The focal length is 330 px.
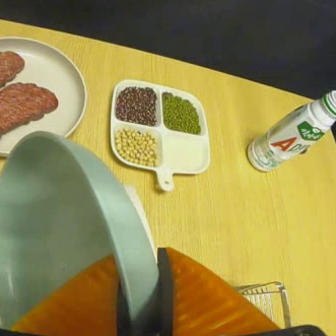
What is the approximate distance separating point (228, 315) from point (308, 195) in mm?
542

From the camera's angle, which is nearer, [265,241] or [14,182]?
[14,182]

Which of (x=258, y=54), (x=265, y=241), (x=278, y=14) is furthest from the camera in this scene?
(x=258, y=54)

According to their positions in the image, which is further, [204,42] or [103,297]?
[204,42]

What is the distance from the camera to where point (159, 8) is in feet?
1.858

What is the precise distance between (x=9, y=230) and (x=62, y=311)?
0.166 meters

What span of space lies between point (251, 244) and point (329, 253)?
0.182m

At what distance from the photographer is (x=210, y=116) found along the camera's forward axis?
22.39 inches

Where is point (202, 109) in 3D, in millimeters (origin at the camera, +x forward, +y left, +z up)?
(543, -58, 111)

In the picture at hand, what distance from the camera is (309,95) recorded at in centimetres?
89.3

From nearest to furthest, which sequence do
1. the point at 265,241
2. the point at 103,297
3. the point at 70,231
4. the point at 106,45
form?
the point at 103,297, the point at 70,231, the point at 265,241, the point at 106,45

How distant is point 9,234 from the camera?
23.5cm

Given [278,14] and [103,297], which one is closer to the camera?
[103,297]

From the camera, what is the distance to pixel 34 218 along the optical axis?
22.6cm

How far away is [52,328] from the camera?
0.085m

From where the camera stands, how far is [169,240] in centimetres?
42.4

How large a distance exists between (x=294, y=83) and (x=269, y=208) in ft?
1.594

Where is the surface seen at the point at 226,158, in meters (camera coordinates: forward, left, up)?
(0.538, -0.095, 0.017)

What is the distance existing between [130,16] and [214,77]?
0.216m

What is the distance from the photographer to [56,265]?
0.213m

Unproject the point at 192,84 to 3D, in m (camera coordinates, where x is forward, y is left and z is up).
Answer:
(0.588, -0.046, 0.173)

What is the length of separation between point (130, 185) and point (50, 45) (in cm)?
26.8

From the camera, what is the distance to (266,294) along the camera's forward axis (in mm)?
435
